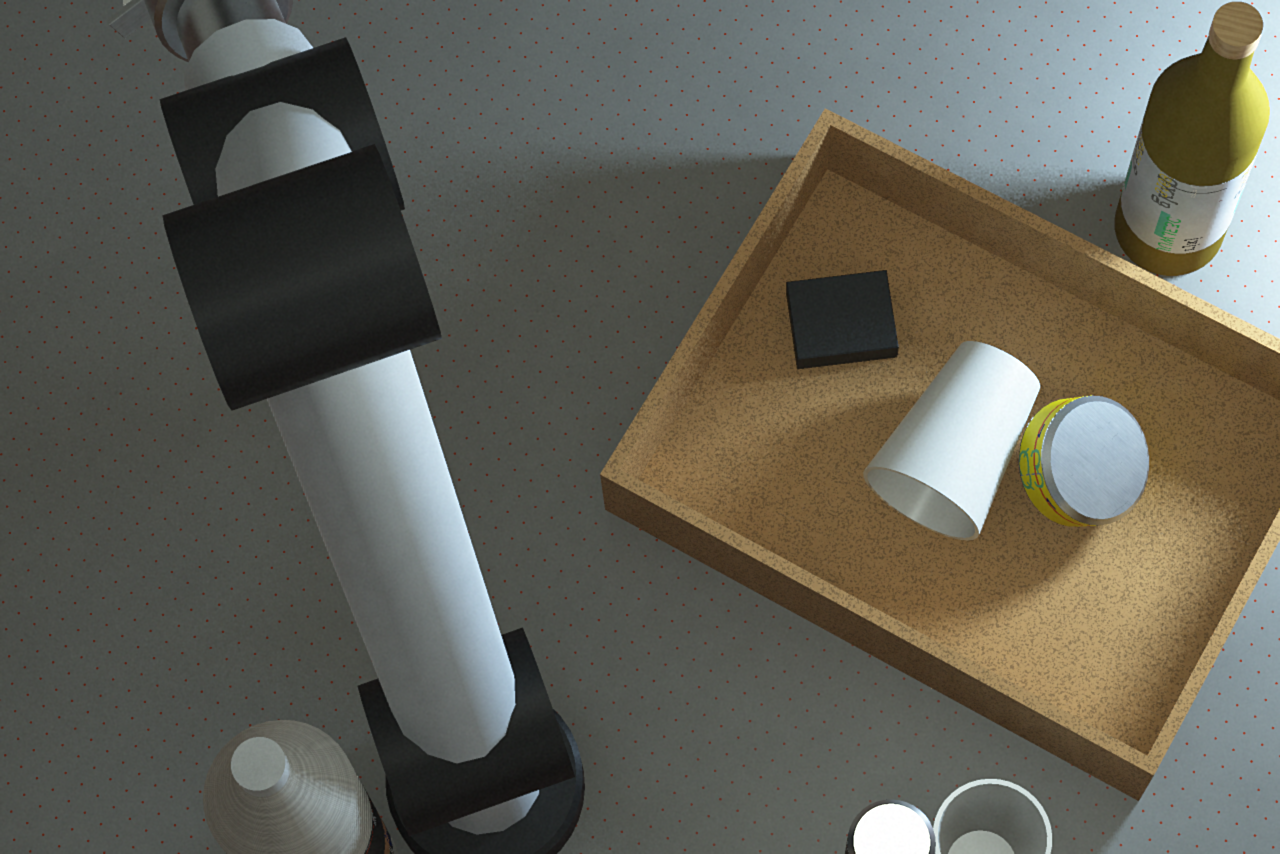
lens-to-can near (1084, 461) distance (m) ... 1.9
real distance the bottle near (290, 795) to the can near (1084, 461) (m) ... 0.6
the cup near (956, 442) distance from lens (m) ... 1.9
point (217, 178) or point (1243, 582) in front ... point (217, 178)
